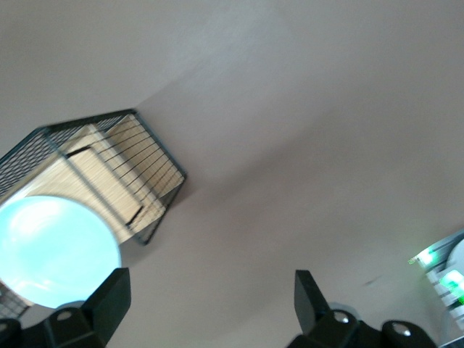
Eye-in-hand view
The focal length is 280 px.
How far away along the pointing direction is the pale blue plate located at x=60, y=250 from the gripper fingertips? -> 23 centimeters
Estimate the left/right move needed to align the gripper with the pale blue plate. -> left: 24 centimeters
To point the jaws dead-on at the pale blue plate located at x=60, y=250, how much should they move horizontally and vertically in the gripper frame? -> left: 24 centimeters / down: 8 centimeters
